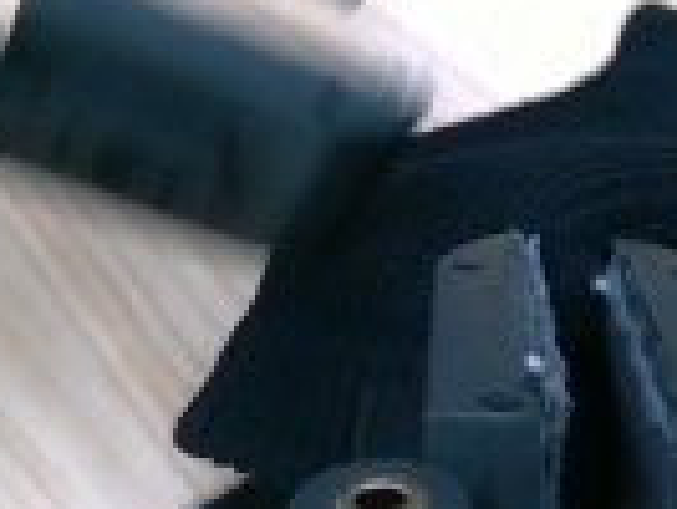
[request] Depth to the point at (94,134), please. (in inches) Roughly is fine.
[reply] around 4 inches
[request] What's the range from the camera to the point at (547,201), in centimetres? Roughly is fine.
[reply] around 11 centimetres
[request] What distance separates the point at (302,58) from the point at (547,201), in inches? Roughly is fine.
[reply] around 1 inch
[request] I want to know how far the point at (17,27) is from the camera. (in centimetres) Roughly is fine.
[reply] around 10 centimetres
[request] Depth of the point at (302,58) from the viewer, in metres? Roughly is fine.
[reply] around 0.11 metres
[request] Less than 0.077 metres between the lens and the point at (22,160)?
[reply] no
